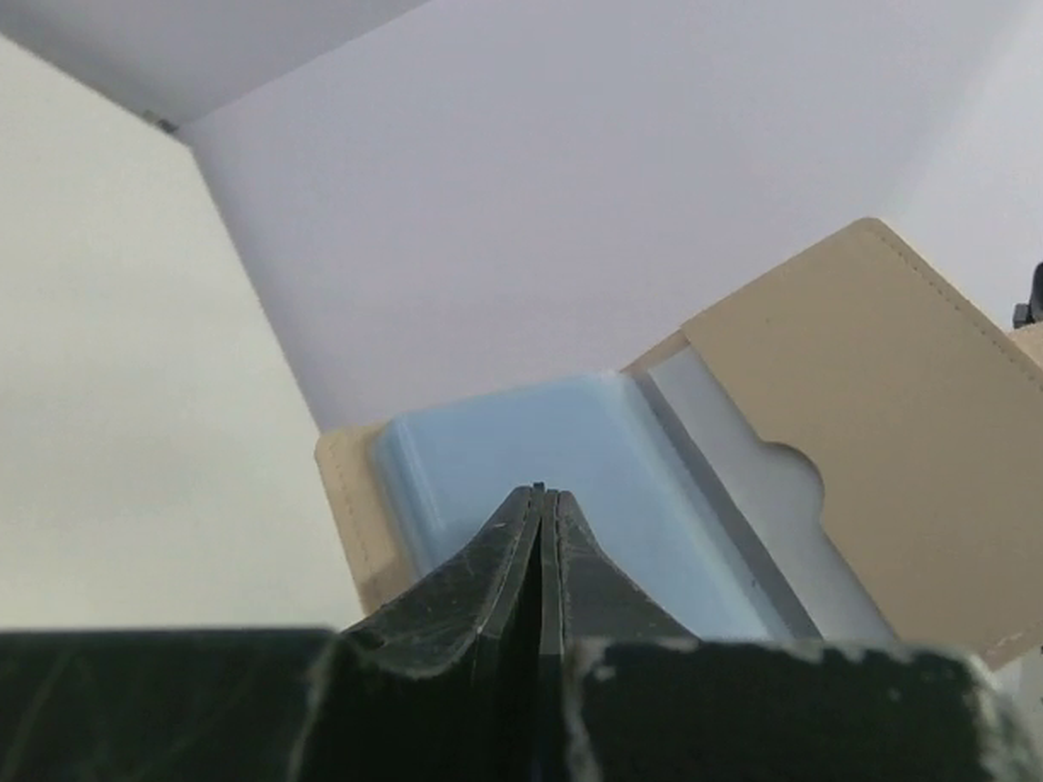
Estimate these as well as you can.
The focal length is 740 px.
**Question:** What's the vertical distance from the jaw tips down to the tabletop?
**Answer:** 25.8 cm

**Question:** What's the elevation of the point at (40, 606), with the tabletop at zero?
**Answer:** 0.0 cm

